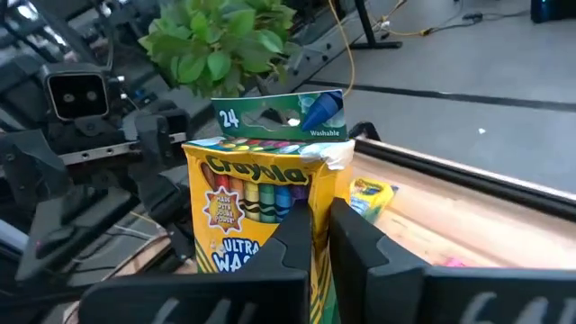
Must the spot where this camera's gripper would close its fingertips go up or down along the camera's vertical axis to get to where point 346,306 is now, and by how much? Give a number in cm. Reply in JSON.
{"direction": "down", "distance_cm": 1.7}

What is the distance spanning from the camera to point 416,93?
227.8 cm

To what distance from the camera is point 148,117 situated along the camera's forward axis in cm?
29.6

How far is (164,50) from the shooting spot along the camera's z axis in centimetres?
36.5

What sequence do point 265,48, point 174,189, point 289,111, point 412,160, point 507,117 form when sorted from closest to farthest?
point 289,111 → point 265,48 → point 412,160 → point 174,189 → point 507,117

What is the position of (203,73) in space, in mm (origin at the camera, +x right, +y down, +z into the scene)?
(-115, -113, 371)

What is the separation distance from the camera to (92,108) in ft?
0.942

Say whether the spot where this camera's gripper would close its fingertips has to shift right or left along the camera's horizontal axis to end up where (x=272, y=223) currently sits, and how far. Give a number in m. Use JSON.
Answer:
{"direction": "left", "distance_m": 0.019}

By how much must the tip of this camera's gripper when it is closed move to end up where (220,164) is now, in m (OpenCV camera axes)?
(-0.041, -0.018, 0.012)

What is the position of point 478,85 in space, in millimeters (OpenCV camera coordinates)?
(1268, -523, 1998)

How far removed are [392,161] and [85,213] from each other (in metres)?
0.941

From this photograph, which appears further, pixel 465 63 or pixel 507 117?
pixel 465 63

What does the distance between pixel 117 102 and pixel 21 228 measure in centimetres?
349.2

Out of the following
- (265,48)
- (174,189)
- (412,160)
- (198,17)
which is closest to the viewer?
(198,17)

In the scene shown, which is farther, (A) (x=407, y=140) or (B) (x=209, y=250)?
(A) (x=407, y=140)

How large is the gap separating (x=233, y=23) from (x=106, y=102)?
0.168 meters

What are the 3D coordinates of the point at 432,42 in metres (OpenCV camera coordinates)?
(1.325, -1.141, 2.783)

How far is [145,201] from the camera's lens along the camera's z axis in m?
0.563

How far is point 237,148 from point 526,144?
5.993ft

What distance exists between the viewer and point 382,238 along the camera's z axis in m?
0.074

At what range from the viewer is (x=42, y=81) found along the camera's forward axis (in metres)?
0.277

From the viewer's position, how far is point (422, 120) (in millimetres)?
1999

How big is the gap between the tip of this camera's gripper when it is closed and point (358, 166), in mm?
525

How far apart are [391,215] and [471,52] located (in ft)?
8.034

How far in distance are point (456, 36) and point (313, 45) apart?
65.34 inches

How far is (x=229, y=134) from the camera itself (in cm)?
13.8

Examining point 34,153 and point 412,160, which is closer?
point 34,153
